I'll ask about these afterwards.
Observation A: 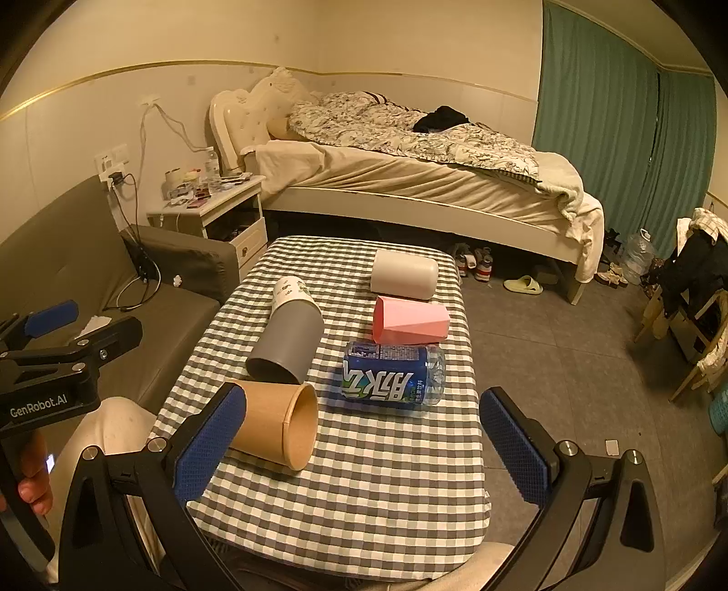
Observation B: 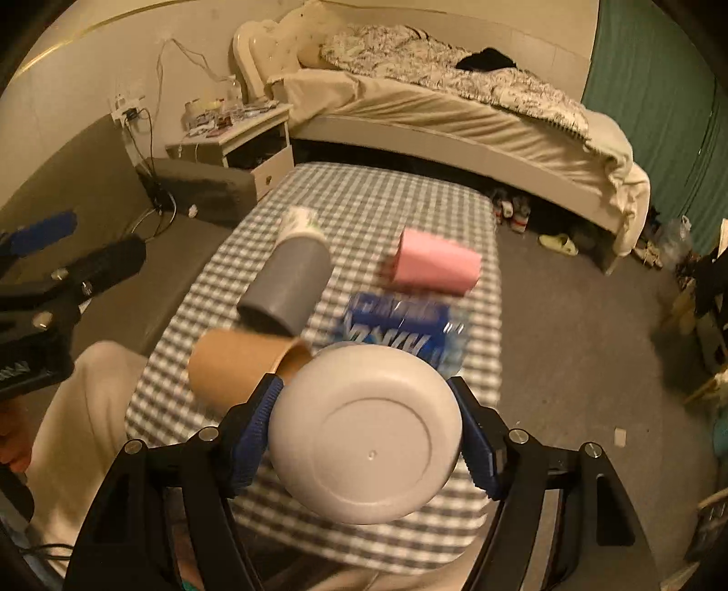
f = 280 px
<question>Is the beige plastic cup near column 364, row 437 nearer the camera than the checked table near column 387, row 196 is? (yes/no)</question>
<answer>Yes</answer>
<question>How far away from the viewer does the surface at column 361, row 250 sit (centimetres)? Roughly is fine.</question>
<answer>38cm</answer>
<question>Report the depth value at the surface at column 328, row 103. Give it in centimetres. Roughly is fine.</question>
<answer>107cm</answer>
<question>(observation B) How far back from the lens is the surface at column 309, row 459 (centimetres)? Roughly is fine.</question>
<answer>8cm</answer>
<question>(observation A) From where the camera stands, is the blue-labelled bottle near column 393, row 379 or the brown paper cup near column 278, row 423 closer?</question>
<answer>The brown paper cup</answer>
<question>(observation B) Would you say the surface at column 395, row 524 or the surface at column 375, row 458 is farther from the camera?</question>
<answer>The surface at column 395, row 524</answer>
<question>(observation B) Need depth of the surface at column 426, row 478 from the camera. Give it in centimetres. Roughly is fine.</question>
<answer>8cm</answer>
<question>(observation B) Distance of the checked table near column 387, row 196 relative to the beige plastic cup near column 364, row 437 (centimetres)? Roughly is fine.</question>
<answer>44cm</answer>
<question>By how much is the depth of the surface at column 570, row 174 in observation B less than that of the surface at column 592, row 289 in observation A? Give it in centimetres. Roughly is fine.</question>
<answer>57cm</answer>
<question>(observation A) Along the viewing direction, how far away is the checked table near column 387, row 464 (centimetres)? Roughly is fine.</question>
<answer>26cm</answer>
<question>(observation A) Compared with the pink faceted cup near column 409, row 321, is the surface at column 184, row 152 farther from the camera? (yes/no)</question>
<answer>Yes</answer>
